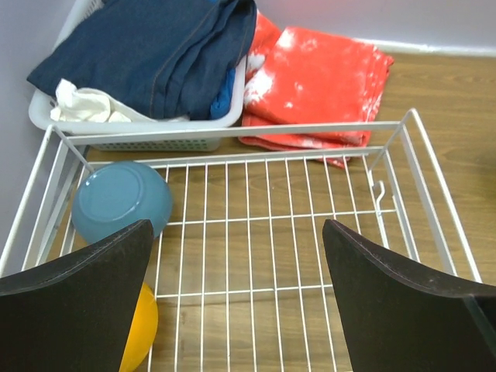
Query: After turning this image 90 degrees to the right, is the yellow bowl at pixel (140,339) in the top or bottom half?
Result: top
Query: Moving the yellow bowl at pixel (140,339) the least distance sideways to touch a side border, which border, left or right, would it touch?
Result: left
